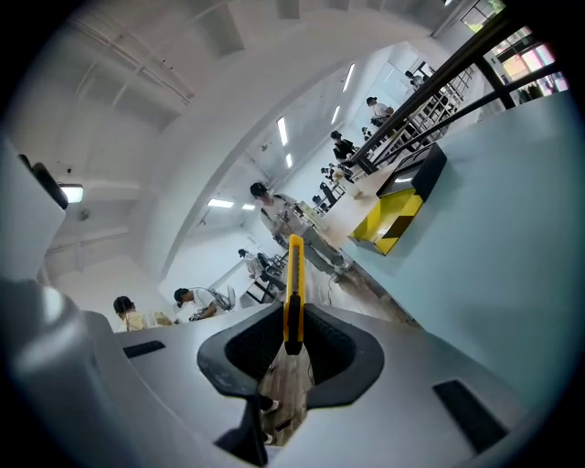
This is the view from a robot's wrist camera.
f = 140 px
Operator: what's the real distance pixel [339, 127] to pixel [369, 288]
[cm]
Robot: 533.0 cm
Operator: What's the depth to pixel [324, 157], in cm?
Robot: 442.3 cm
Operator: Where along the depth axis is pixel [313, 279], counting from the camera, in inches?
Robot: 92.5 in
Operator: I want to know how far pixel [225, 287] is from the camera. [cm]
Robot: 283.6 cm
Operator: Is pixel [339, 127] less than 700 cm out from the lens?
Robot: yes
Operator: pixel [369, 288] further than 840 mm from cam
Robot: yes
